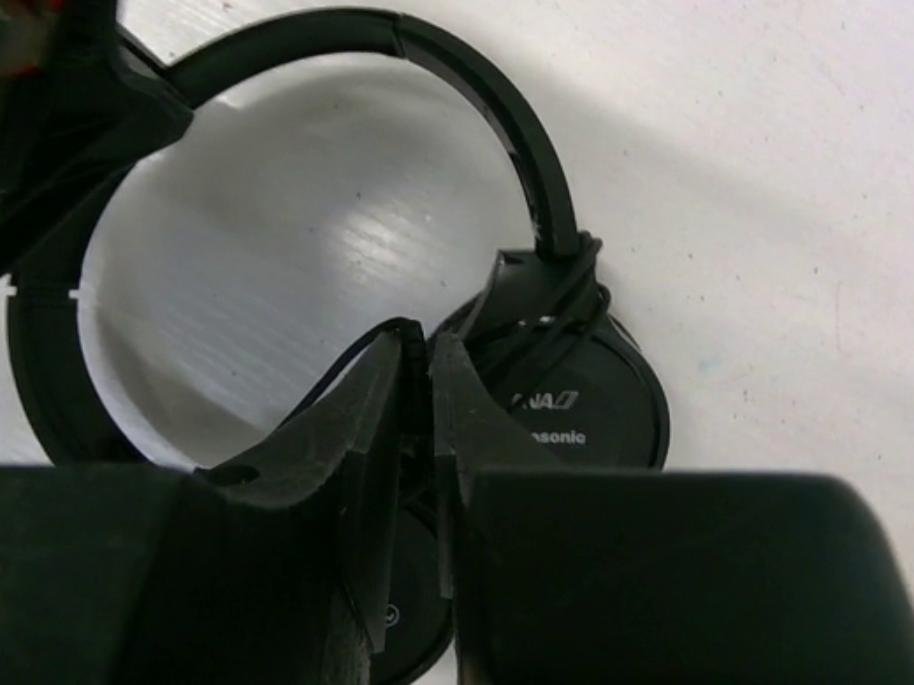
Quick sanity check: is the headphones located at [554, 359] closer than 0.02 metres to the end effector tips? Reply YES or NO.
NO

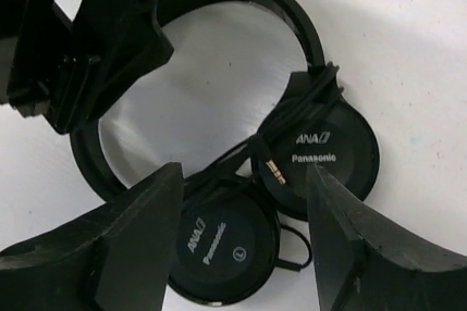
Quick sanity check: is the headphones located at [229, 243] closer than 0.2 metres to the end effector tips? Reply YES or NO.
YES

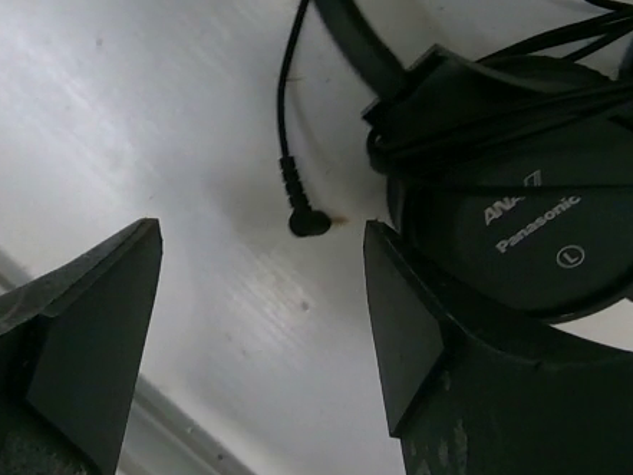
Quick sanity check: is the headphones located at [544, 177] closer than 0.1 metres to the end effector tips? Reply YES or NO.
YES

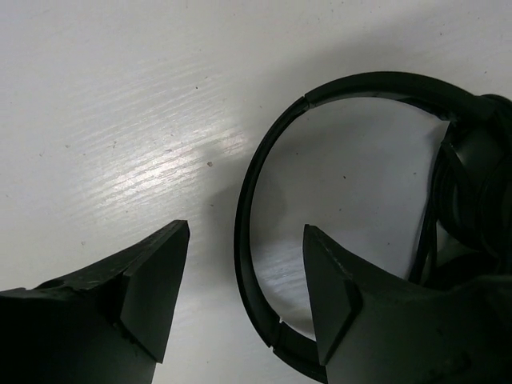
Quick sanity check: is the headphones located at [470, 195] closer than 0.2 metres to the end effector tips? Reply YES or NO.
YES

